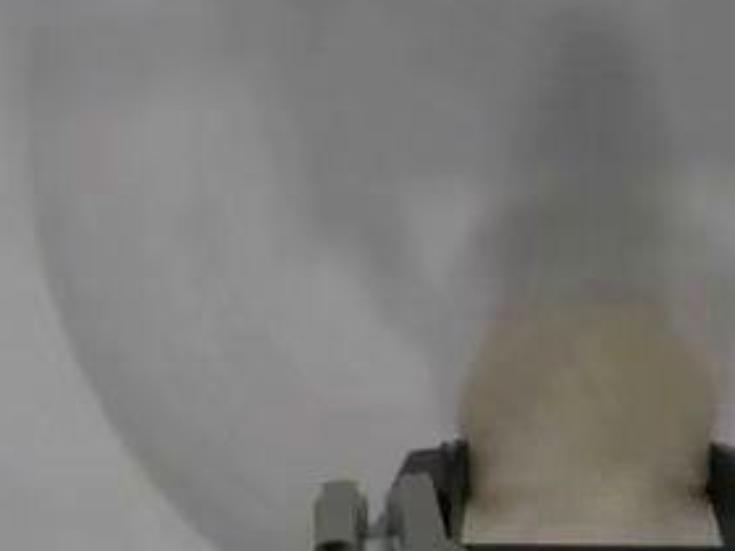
Depth estimate for the bun at (589, 408), please. Answer in metres. Digits only.
0.246
Depth estimate for the spot at pixel (696, 129), please. Answer in metres. Digits only.
0.242
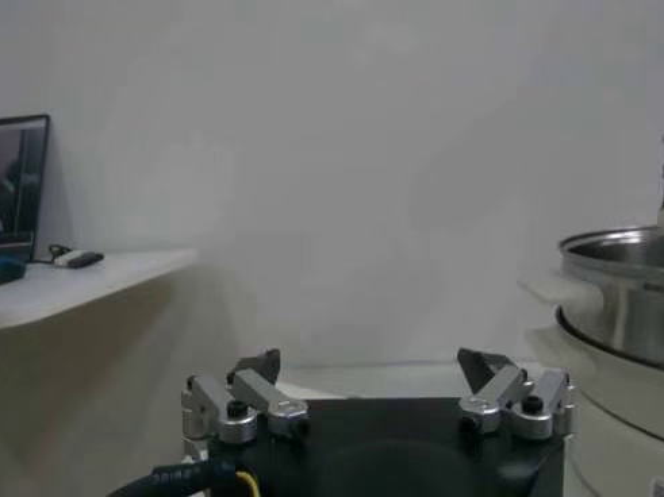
Depth estimate for the spot at pixel (134, 424), please. Answer in metres. Digits only.
0.796
Depth estimate for the spot at pixel (103, 474), please. Answer in metres. Digits only.
0.817
